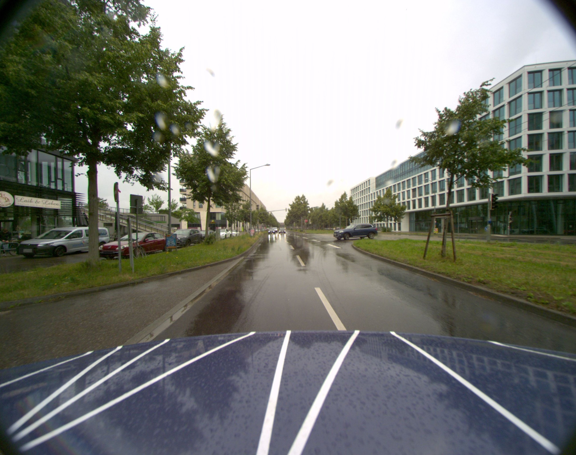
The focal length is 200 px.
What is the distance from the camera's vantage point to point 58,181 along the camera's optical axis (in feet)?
57.6

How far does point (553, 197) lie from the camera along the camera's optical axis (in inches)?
1296

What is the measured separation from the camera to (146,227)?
124ft

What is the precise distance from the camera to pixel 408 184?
65.3 meters

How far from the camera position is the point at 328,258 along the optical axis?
10.7 meters

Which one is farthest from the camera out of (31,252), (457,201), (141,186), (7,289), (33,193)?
(457,201)

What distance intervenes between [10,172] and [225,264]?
2128 centimetres

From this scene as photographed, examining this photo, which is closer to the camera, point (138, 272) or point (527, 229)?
point (138, 272)

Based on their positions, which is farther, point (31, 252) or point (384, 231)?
point (384, 231)

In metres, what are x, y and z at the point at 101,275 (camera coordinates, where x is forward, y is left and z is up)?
(6.73, 6.26, -1.51)

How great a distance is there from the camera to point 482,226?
43387 mm

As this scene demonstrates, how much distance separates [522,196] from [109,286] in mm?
52572

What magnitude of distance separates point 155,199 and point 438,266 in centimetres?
7835

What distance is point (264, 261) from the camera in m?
10.1

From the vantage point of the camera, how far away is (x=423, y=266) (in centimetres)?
728

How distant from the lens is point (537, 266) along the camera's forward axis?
7.56 metres

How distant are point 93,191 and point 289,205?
5482cm

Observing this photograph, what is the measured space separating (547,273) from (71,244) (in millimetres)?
23040

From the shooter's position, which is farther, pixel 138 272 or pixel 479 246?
pixel 479 246

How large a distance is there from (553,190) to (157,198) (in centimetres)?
9352

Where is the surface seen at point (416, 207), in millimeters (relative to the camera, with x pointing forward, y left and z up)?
(61729, -38724, 6724)

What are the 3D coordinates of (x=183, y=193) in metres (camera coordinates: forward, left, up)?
(64.00, 33.38, 11.37)

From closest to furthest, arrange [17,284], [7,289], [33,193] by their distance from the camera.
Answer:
1. [7,289]
2. [17,284]
3. [33,193]
